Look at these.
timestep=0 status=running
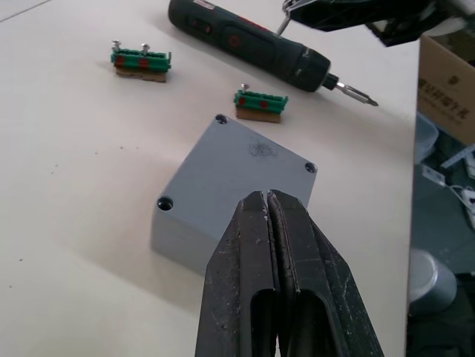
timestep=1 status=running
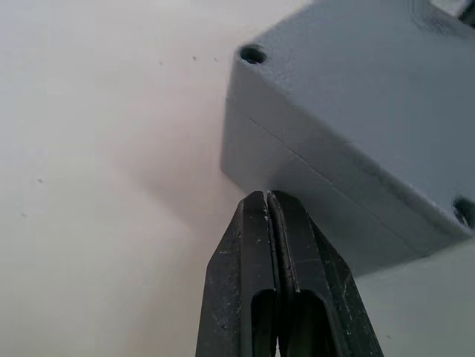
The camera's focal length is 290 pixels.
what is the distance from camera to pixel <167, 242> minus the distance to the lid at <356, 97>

1.2 inches

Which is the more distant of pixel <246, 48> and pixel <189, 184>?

pixel <189, 184>

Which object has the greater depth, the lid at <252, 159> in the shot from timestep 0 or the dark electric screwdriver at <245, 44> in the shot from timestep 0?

the dark electric screwdriver

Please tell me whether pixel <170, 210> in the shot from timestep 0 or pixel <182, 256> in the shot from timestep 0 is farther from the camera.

pixel <182, 256> in the shot from timestep 0

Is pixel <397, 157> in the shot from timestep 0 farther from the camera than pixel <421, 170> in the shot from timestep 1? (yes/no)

yes

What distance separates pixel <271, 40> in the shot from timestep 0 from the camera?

10.9 inches

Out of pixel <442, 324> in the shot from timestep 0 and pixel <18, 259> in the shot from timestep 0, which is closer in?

pixel <18, 259> in the shot from timestep 0

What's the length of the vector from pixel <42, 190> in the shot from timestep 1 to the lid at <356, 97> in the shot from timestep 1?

4.2 inches

